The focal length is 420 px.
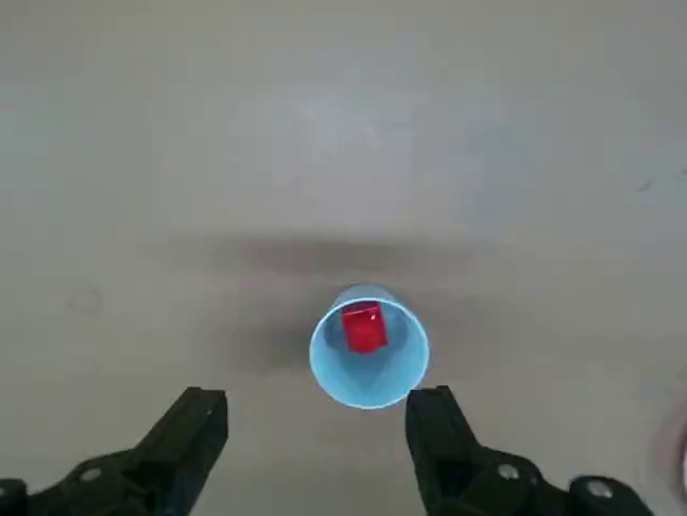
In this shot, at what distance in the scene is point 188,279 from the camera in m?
0.35

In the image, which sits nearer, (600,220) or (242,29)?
(242,29)

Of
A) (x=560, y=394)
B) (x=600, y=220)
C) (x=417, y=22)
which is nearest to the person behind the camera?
(x=417, y=22)

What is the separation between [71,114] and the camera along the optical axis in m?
0.33

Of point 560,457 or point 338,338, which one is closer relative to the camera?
point 338,338

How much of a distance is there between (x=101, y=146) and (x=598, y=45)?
0.39 m

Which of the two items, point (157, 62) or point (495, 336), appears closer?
point (157, 62)

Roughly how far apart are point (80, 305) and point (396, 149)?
28.9cm

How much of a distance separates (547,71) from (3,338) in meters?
0.49

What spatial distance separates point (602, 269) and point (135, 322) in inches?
15.47

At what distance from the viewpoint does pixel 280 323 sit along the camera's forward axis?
0.35 meters

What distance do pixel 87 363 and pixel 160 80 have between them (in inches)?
9.54

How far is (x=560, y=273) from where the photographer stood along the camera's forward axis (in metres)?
0.34

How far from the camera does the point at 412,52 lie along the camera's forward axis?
0.32m

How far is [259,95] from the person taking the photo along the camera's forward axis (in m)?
0.32

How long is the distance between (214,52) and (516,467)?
0.33m

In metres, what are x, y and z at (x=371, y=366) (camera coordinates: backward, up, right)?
(-0.318, -0.082, 0.021)

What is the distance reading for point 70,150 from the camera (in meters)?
0.33

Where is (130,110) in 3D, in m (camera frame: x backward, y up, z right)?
(-0.325, 0.114, -0.164)

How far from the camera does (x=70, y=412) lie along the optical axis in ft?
1.20

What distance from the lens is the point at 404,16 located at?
314 mm

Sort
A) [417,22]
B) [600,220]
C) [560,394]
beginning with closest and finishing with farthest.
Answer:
[417,22] < [600,220] < [560,394]

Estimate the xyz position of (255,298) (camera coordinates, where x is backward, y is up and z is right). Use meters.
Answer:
(-0.349, -0.034, -0.072)
